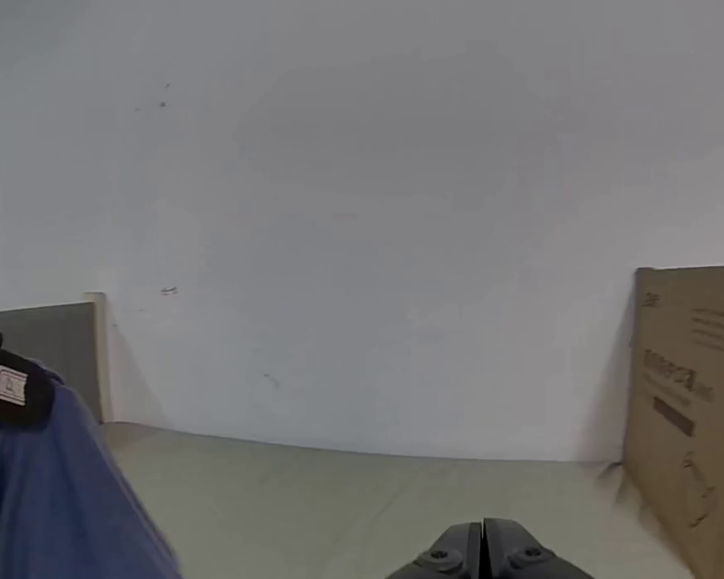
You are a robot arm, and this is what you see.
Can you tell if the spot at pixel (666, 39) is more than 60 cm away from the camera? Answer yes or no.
yes

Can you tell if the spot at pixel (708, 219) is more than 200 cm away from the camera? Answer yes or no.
no

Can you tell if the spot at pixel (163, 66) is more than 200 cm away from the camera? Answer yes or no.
no

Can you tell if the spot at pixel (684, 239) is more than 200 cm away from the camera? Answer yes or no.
no

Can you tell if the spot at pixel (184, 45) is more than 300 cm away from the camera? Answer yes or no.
no

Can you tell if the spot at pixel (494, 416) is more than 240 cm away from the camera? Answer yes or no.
no

